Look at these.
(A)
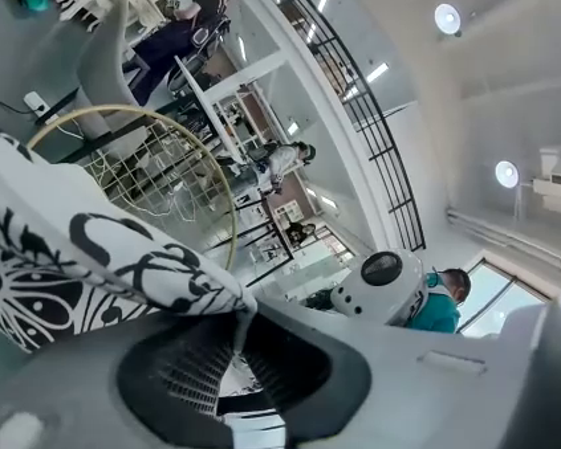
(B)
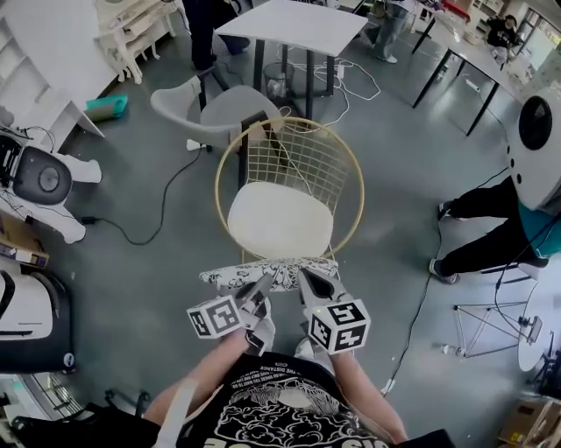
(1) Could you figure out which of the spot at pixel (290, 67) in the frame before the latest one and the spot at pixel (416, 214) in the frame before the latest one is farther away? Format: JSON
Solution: {"result": "spot at pixel (416, 214) in the frame before the latest one"}
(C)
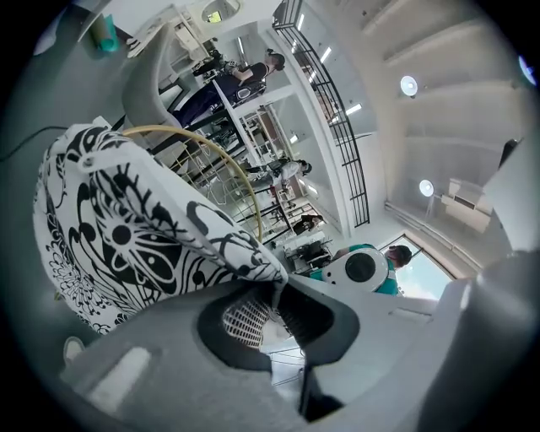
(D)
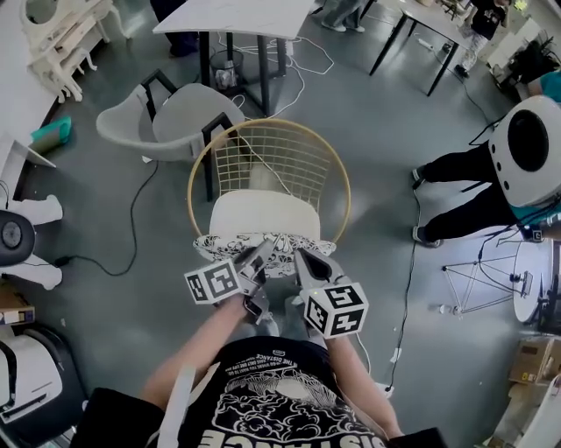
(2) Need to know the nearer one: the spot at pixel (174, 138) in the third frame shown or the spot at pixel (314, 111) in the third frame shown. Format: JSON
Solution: {"result": "spot at pixel (174, 138) in the third frame shown"}
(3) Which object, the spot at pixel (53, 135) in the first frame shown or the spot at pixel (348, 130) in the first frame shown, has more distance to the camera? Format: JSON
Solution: {"result": "spot at pixel (348, 130) in the first frame shown"}
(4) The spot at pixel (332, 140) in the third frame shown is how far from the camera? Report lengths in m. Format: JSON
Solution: {"result_m": 3.00}
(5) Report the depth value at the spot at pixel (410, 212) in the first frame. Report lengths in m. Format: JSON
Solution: {"result_m": 4.40}
